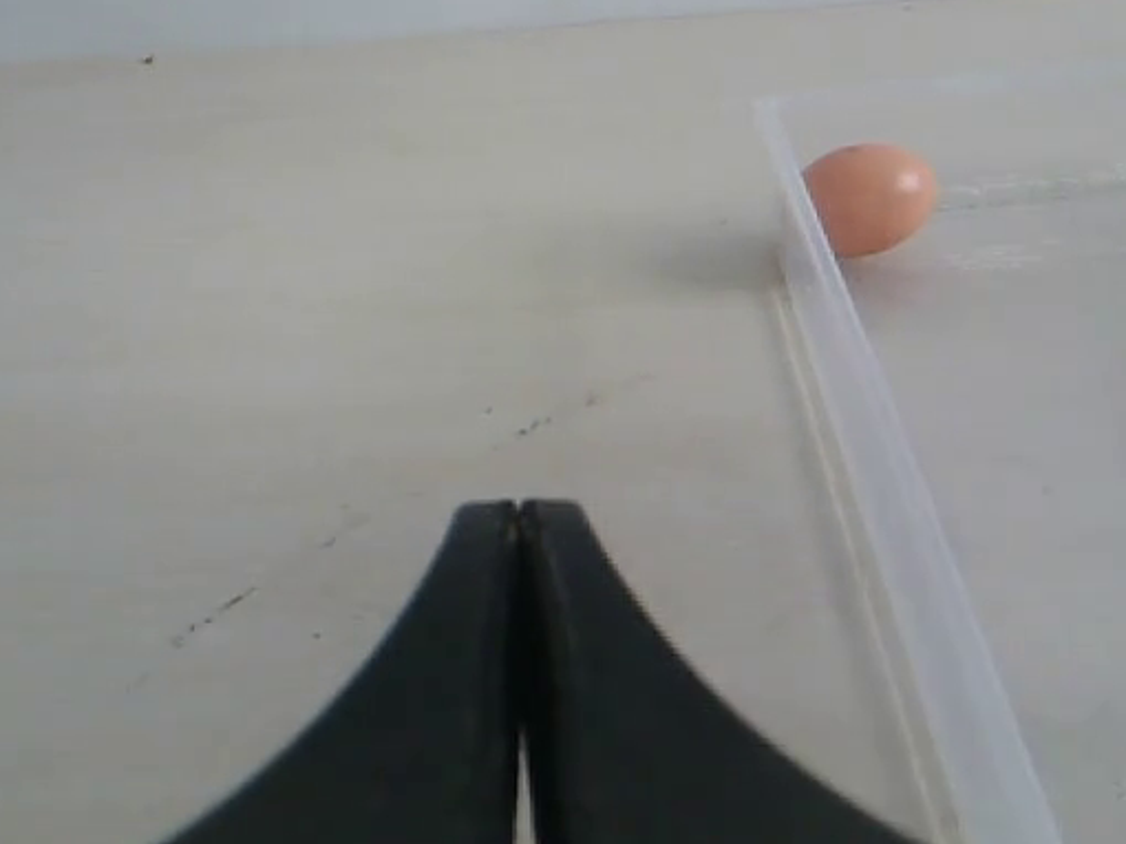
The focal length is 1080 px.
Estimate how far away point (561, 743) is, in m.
0.07
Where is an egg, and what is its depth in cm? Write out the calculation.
Location: (873, 191)
Edges: (855, 146), (896, 244)
Span in pixels = √((896 − 855)² + (244 − 146)²) = 106 px
Physical span ≈ 3.6 cm
Distance = focal length × physical span ÷ span in pixels = 1080 × 3.6 ÷ 106 = 36.7 cm
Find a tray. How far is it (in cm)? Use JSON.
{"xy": [1014, 363], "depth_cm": 33.7}
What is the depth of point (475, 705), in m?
0.08
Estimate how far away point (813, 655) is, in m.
0.26
